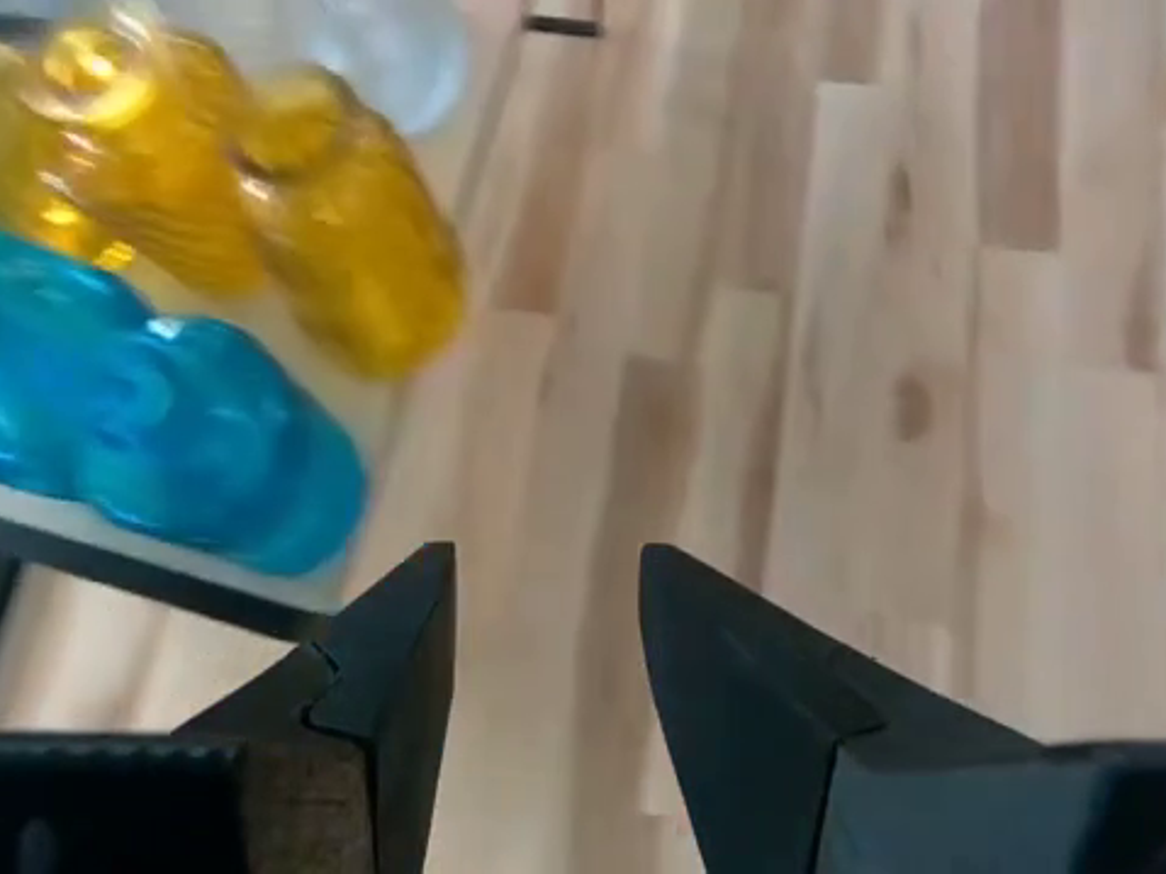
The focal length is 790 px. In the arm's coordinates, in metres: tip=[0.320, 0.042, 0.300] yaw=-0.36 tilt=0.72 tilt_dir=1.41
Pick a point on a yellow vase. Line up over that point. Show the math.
Yellow vase: pixel (361, 249)
Going straight down, the gripper lands at: (618, 689)
Offset right in the picture ≈ -0.064 m
Offset up in the picture ≈ 0.120 m
Picture right, in the arm's axes = (cos(yaw), sin(yaw)) = (cos(-0.36), sin(-0.36)) = (0.936, -0.352)
Picture up, in the arm's axes = (-sin(yaw), cos(yaw)) = (0.352, 0.936)
Move = offset right * picture right + offset up * picture up = -0.064 * (0.936, -0.352) + 0.120 * (0.352, 0.936) = (-0.018, 0.135) m
Target = tip + move = (0.320, 0.042) + (-0.018, 0.135) = (0.302, 0.177) m
Distance to move = sqrt((-0.018)^2 + 0.135^2) = 0.136 m
Lined up to begin with (within 0.02 m)? 0.136 >= 0.02, so no
